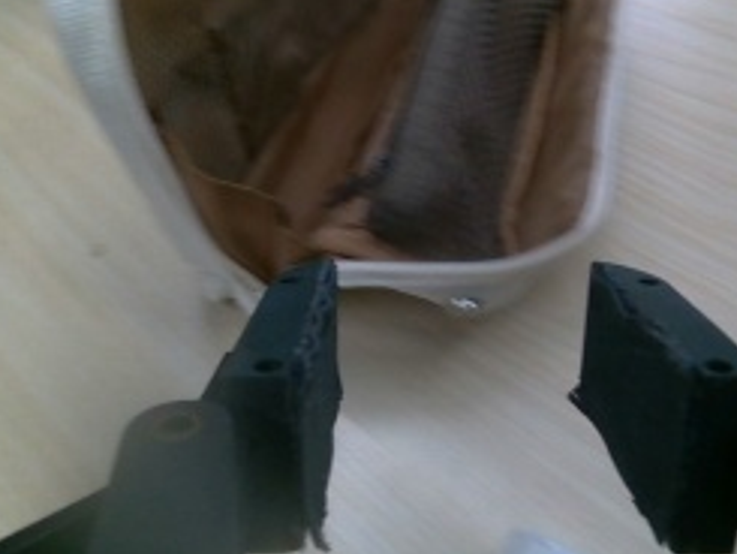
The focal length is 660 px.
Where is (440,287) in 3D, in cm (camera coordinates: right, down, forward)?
(2.0, 0.3, 18.2)

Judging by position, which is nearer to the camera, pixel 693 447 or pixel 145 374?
pixel 693 447

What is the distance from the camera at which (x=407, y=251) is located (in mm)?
181

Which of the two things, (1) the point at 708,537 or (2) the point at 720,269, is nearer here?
(1) the point at 708,537

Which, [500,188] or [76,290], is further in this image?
[76,290]

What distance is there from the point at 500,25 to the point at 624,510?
0.155 metres

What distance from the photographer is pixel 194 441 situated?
2.65 inches

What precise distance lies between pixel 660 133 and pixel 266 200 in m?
0.158

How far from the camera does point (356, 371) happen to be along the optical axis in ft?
0.634

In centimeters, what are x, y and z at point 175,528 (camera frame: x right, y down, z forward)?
(-1.6, 2.1, 5.6)

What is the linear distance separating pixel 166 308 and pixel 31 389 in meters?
0.045

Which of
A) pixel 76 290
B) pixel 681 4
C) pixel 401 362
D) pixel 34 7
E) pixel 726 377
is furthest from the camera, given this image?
pixel 34 7

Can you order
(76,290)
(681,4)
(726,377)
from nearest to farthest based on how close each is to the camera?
(726,377)
(76,290)
(681,4)

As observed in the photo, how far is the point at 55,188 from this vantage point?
259mm

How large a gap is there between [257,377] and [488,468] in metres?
0.114

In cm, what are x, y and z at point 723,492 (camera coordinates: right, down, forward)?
(4.1, 2.5, 7.3)

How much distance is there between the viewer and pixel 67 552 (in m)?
0.065

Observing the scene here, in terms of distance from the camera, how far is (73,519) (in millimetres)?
66

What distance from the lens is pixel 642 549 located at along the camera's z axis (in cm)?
15.4

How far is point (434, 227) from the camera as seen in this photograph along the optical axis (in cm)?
18.2

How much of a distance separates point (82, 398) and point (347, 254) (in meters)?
0.090

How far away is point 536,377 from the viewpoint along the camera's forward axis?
0.186 meters

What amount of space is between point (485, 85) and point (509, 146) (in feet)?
0.068
